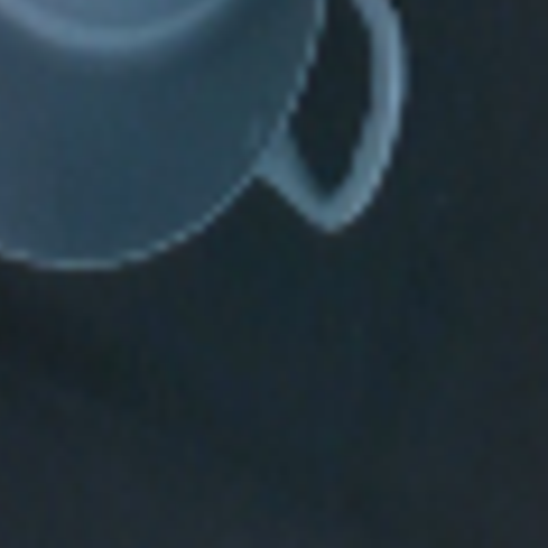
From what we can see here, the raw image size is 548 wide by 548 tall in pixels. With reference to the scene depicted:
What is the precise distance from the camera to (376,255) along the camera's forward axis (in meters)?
0.36

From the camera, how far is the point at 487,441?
396mm

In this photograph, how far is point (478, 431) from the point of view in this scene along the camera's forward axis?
1.294 ft

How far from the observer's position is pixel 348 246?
35.7 centimetres

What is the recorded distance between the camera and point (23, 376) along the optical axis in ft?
1.24

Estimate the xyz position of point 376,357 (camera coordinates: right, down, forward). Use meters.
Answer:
(0.034, 0.021, 0.378)

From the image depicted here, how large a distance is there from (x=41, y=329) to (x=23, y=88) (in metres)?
0.08

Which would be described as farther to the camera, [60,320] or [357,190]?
[60,320]

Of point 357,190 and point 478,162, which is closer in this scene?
point 357,190

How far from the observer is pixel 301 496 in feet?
1.33

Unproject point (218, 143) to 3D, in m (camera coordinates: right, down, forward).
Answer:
(-0.014, -0.025, 0.287)

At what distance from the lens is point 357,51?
32.4cm

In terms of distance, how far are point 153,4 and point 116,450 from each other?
0.434ft

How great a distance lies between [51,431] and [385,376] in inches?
4.51

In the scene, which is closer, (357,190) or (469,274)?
(357,190)

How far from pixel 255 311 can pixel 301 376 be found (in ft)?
0.09

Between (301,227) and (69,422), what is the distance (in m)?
0.10

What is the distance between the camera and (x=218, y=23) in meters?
0.31

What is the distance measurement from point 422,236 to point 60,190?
119mm

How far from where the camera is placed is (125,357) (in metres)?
0.38

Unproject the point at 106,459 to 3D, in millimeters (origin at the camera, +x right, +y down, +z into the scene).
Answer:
(-58, 48, 396)
